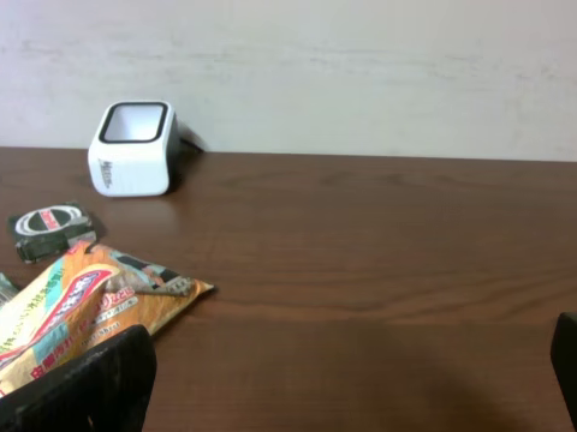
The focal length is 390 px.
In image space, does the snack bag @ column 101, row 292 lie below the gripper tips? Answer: No.
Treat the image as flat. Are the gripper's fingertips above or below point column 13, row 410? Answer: In the image, the gripper's fingertips are above point column 13, row 410.
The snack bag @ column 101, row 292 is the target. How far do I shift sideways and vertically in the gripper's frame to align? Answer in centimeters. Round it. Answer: Go 18 centimeters to the left and 10 centimeters down.
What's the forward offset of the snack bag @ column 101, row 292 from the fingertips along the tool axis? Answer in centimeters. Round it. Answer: Around 16 centimeters forward.
